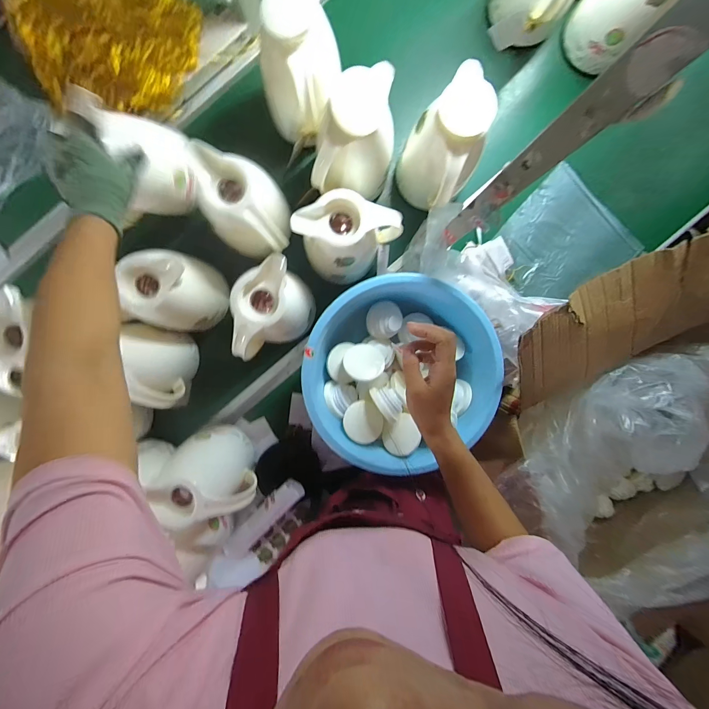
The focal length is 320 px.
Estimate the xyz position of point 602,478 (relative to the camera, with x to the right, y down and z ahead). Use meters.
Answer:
(0.531, 0.265, 0.680)

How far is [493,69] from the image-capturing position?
2.263 ft

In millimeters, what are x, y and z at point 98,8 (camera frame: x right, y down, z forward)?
(-466, -630, 577)

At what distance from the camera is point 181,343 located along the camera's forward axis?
65.6cm

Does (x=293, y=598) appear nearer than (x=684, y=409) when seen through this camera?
Yes

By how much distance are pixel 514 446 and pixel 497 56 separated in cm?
84.7

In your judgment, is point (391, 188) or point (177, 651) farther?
point (391, 188)

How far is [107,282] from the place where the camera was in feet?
1.17

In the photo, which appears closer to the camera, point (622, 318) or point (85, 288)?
point (85, 288)

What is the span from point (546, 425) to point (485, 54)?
83.2 centimetres

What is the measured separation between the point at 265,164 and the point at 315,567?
93.9cm

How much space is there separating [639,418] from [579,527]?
249 millimetres

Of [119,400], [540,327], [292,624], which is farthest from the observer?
[540,327]

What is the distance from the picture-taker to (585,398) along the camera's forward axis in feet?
2.24

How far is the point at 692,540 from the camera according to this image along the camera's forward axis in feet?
2.35

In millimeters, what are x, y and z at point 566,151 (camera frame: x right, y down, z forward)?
(180, -173, 270)

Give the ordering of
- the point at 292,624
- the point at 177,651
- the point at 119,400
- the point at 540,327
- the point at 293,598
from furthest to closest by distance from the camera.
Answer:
the point at 540,327
the point at 119,400
the point at 293,598
the point at 292,624
the point at 177,651

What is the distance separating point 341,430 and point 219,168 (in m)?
0.50

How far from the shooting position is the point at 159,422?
704mm

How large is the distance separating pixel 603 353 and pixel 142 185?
0.87 metres

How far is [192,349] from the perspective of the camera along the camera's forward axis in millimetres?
679

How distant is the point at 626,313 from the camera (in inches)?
23.46

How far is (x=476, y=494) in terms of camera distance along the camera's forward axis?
0.40 meters
